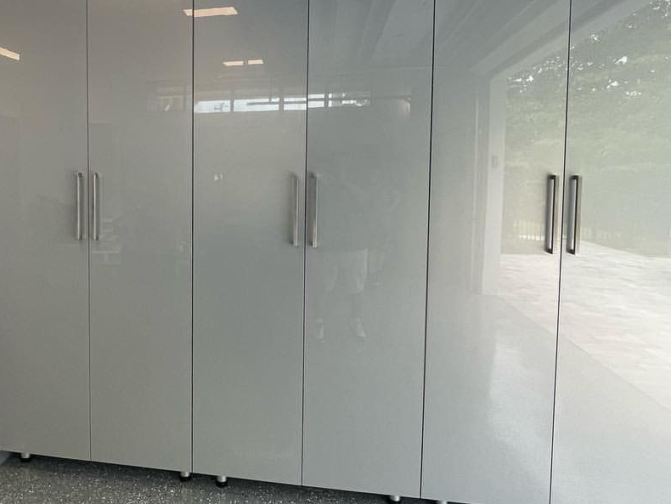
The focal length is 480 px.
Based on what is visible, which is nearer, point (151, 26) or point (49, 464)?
point (151, 26)

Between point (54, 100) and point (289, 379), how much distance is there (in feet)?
5.44

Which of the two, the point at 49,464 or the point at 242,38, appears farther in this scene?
the point at 49,464

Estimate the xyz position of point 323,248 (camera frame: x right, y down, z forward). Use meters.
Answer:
(-0.08, -0.02, 2.09)

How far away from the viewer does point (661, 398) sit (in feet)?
7.34

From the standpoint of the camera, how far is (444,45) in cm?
199

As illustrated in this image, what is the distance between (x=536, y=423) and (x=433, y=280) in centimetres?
70

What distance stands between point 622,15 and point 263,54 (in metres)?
1.35

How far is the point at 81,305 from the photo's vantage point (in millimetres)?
2121

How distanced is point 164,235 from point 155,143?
42cm

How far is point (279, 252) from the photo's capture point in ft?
6.88

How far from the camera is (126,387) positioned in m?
2.19

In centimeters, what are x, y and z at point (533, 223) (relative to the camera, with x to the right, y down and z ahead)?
(74, -13, 211)

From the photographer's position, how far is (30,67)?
1947 mm

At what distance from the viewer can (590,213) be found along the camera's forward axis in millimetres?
2106

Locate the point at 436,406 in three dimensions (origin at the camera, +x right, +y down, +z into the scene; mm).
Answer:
(376, 623, 2217)

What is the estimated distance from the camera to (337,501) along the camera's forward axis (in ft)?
7.74

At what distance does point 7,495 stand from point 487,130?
2630 mm

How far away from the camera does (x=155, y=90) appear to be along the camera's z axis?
77.6 inches

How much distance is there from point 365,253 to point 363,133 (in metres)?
0.50
